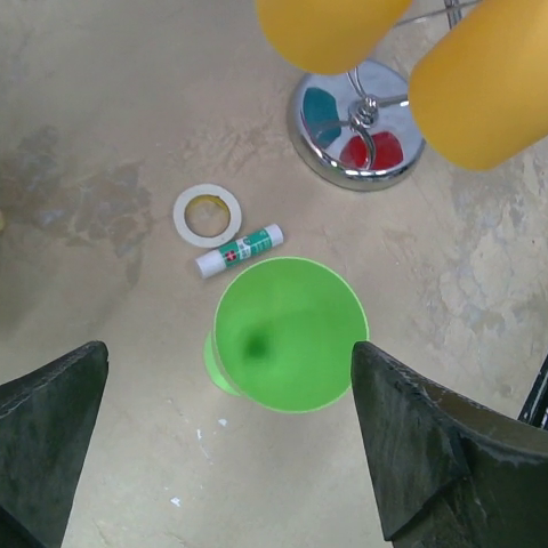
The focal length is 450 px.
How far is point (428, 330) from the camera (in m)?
0.426
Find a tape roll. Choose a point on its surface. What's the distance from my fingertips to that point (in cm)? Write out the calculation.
Where the fingertips would meet: at (228, 352), depth ≈ 14.8 cm
Tape roll: at (214, 193), depth ≈ 41.1 cm
Forward = object depth − fingertip depth = 41.1 − 14.8 = 26.3 cm
Right of the fingertips ≈ -2.8 cm
Down from the fingertips ≈ -10.3 cm
Distance = √(forward² + right² + down²) = √(26.3² + (-2.8)² + (-10.3)²) = 28.4 cm
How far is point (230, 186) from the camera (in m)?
0.427
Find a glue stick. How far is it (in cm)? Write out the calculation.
Pixel: (236, 251)
Opposite edges: (198, 269), (281, 231)
Apparent size = √((281 − 198)² + (269 − 231)²) = 91 px
Actual size ≈ 8.3 cm
Depth = focal length × actual size / apparent size = 450 × 8.3 / 91 = 41.0 cm
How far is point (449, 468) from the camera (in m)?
0.078
